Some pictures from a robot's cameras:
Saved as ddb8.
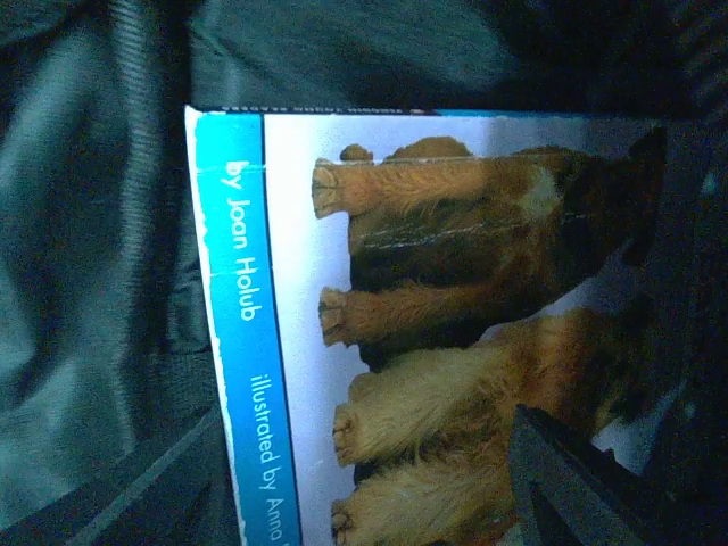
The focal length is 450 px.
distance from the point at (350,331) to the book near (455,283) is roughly 25 mm
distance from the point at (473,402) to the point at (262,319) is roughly 52 mm
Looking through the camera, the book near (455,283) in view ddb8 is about 94 mm away.
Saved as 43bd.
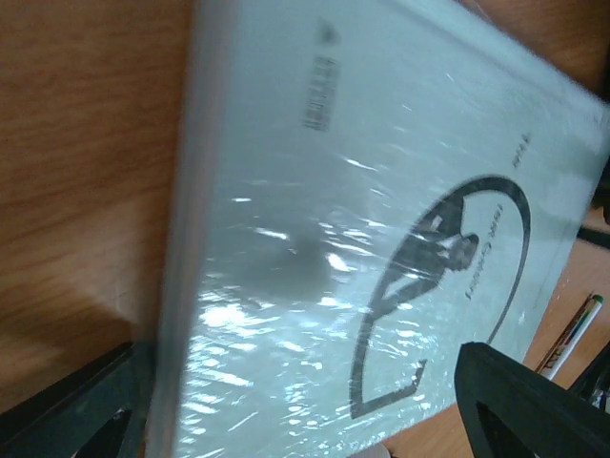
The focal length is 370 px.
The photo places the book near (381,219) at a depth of 118 mm.
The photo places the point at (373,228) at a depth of 117 mm.
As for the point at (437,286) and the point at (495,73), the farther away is the point at (437,286).
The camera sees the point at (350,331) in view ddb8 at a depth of 86 mm.
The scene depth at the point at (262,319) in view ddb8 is 79 mm.
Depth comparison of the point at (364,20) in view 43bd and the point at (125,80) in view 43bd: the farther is the point at (364,20) in view 43bd.
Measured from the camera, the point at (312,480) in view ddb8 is 89 mm away.
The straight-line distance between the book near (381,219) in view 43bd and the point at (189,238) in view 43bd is 60 mm.
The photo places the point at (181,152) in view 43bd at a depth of 84 mm.
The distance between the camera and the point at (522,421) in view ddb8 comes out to 86 mm.
